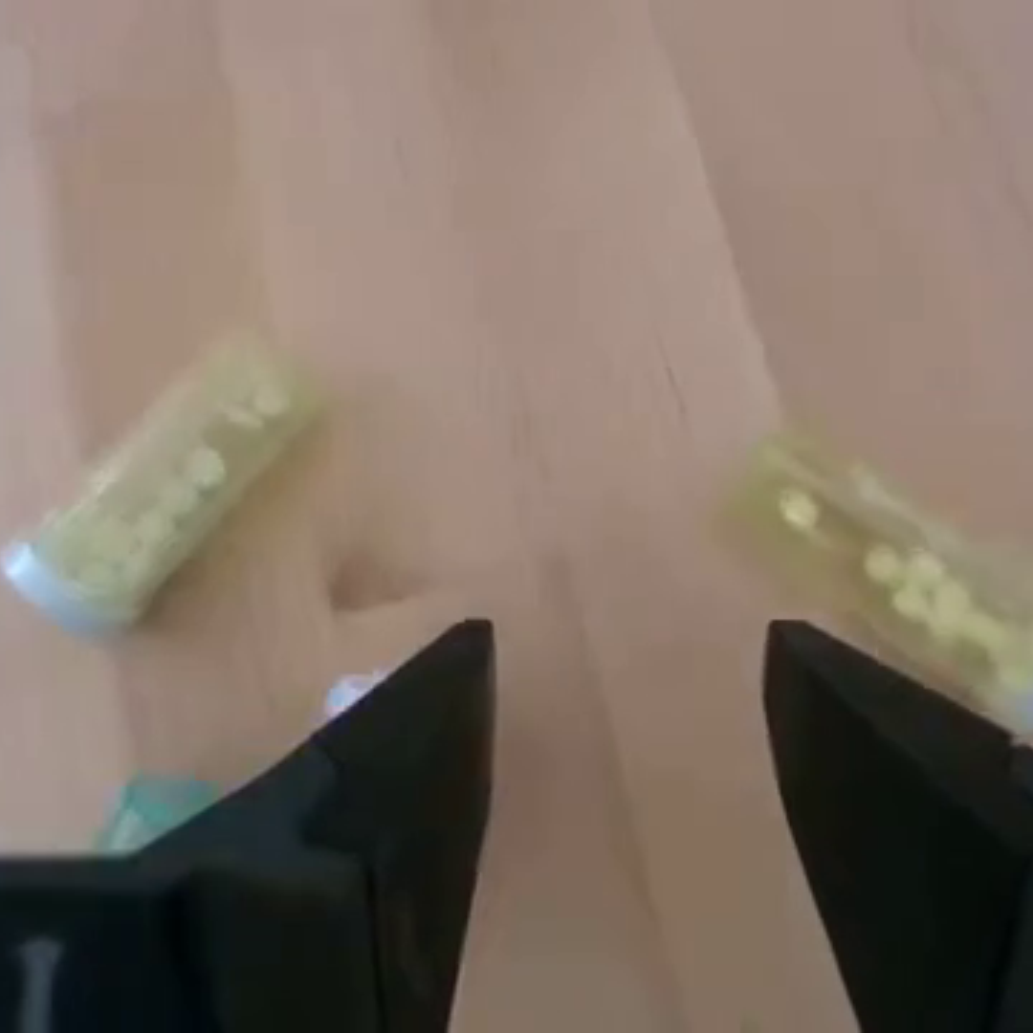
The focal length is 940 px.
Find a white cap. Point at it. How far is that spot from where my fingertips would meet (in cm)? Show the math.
Where the fingertips would meet: at (645, 675), depth ≈ 10.9 cm
White cap: at (87, 615), depth ≈ 18.5 cm
Ahead = object depth - fingertip depth = 18.5 - 10.9 = 7.6 cm
Right of the fingertips ≈ -10.3 cm
Down from the fingertips ≈ 0.1 cm
Total distance = √(ahead² + right² + down²) = √(7.6² + (-10.3)² + 0.1²) = 12.8 cm
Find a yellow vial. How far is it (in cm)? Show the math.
Pixel: (107, 546)
Edge pixels: (46, 609), (287, 367)
Span in pixels = √((287 - 46)² + (609 - 367)²) = 342 px
Actual span ≈ 6.7 cm
Distance from the camera = focal length × actual span / span in pixels = 940 × 6.7 / 342 = 18.4 cm
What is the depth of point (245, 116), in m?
0.212
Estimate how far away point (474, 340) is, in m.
0.193
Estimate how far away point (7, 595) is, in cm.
20.0
